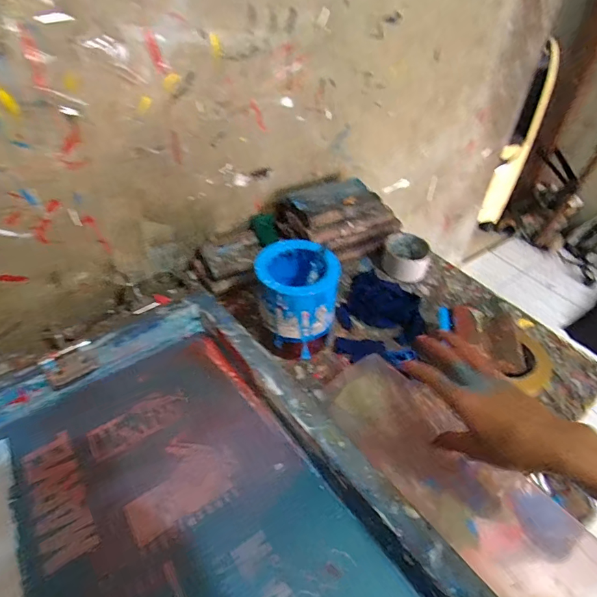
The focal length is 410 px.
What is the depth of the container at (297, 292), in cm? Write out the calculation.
Edges: (302, 239), (302, 359)
Physical size ≈ 16.9 cm
Size in pixels = 359 - 239 = 120 px
Depth = focal length · physical size / size in pixels = 410 · 16.9 / 120 = 57.7 cm
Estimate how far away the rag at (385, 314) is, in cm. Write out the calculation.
Edges: (371, 268), (371, 354)
Physical size ≈ 13.2 cm
Size in pixels = 354 - 268 = 86 px
Depth = focal length · physical size / size in pixels = 410 · 13.2 / 86 = 62.9 cm
